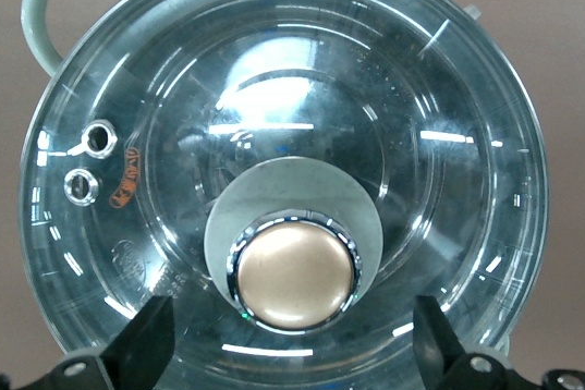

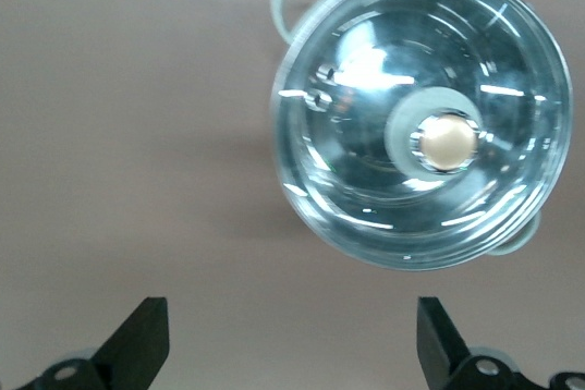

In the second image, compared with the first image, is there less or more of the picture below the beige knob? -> more
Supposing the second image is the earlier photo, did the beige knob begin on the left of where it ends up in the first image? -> no
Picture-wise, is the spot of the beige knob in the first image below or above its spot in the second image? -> below
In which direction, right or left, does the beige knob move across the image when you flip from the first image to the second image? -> right
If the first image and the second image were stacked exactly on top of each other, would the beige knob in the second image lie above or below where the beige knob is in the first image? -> above
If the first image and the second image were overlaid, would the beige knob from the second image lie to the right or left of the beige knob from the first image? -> right
